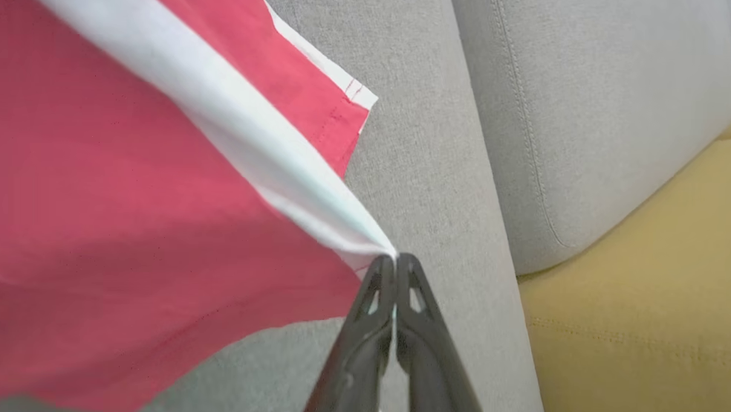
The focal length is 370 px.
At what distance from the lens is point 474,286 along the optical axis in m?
0.284

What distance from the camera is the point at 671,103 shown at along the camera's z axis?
1.950 feet

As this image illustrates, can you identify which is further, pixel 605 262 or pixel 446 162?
pixel 605 262

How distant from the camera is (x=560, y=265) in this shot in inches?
19.80

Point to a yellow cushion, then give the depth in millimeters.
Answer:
[715,311], 315 millimeters

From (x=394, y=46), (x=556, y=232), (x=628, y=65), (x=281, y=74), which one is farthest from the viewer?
(x=628, y=65)

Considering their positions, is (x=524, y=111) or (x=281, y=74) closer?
(x=281, y=74)

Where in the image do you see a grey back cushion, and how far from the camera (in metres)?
(603, 88), 0.457 metres

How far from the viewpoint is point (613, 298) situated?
395 millimetres

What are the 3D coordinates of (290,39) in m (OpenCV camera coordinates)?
(-0.039, -0.087, 0.203)

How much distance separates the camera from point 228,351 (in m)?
0.174

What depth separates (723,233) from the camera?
17.45 inches

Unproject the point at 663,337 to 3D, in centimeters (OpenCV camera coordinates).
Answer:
(29.1, 12.8, 32.6)

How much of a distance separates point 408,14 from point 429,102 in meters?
0.062

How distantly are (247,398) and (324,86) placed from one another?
0.167 m

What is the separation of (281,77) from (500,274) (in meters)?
0.241

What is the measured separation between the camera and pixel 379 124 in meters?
0.238

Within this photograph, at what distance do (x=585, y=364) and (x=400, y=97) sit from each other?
0.357 metres

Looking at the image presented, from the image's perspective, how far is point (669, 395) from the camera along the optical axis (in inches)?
12.19
